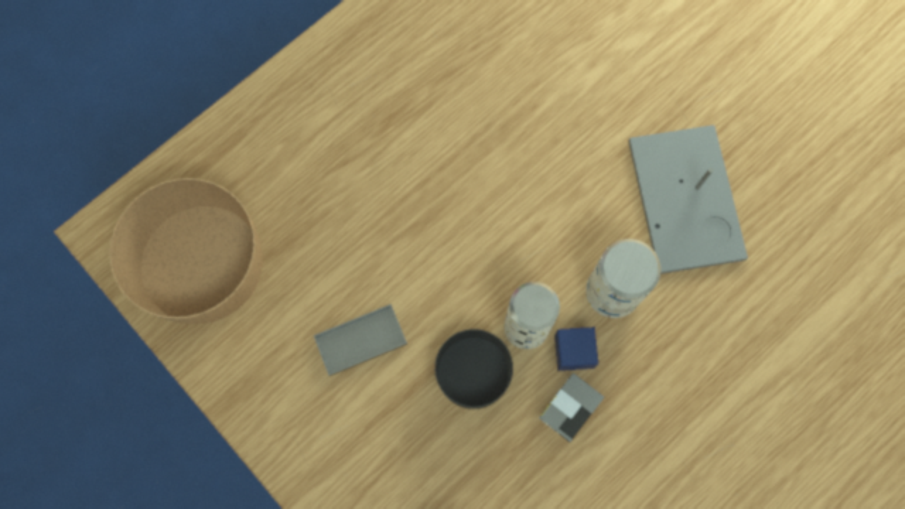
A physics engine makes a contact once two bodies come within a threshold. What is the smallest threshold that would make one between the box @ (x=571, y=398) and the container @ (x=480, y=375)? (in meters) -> 0.05 meters.
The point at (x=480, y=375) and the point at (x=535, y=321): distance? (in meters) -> 0.15 meters.
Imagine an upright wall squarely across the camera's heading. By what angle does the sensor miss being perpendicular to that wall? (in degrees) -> 15°.
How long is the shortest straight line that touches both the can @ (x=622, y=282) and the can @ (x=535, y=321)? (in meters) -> 0.05 meters.
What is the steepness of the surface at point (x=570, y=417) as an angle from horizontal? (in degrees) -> 0°.
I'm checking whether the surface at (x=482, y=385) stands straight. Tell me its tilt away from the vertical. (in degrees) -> 90°.
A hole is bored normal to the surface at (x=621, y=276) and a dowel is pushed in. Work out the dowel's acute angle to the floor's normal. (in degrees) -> 0°.
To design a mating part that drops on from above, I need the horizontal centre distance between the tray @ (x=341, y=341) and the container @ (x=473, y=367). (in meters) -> 0.14 meters.
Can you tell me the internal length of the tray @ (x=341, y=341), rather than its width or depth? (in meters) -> 0.10 meters.
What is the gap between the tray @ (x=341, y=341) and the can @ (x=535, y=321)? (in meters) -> 0.12 meters.
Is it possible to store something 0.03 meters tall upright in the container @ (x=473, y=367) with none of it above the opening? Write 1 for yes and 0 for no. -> 1
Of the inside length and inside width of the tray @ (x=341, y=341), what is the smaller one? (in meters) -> 0.05 meters.
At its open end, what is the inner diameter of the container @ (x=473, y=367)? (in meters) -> 0.09 meters.
